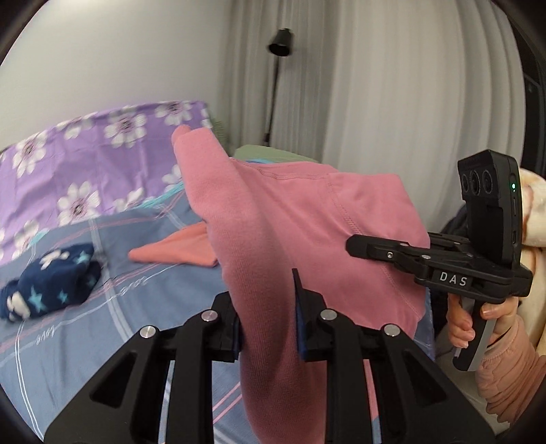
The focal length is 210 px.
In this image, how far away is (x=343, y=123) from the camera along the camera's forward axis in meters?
0.945

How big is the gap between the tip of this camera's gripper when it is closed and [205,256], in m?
0.294

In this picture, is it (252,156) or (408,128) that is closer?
(408,128)

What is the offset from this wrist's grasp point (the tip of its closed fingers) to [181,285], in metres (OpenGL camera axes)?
(-0.159, -0.078, -0.206)

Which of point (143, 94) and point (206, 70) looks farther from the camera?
point (206, 70)

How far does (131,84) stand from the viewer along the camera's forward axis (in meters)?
0.826

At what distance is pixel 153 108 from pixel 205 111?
334 millimetres

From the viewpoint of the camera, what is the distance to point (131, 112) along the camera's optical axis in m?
0.835

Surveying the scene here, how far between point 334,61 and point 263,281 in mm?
1158

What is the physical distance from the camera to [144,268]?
1.242ft

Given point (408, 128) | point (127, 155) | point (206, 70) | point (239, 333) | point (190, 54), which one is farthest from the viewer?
point (206, 70)

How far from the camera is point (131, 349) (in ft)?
0.170

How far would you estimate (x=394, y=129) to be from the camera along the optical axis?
0.780 m

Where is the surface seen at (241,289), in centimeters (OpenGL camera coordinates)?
(-1.3, -2.8, -8.5)

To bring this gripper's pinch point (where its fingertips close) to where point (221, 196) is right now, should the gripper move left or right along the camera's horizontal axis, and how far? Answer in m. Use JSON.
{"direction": "left", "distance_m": 0.024}

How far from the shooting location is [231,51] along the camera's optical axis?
113.8cm

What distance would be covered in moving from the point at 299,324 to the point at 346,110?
1082mm

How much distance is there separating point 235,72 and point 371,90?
3.075ft

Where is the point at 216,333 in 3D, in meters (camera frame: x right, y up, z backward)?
(-0.021, -0.043, -0.072)

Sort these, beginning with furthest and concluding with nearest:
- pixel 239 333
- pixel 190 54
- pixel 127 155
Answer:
pixel 190 54
pixel 127 155
pixel 239 333

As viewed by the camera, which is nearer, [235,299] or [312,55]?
[235,299]

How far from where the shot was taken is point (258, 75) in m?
1.096

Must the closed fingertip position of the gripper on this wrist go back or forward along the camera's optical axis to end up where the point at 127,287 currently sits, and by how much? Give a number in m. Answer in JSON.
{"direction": "forward", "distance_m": 0.186}

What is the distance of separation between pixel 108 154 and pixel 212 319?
1101mm

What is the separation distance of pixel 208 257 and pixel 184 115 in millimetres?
1032

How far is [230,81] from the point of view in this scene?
1.252 metres

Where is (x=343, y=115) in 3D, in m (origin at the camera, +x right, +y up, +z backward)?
(0.362, 0.539, -0.926)
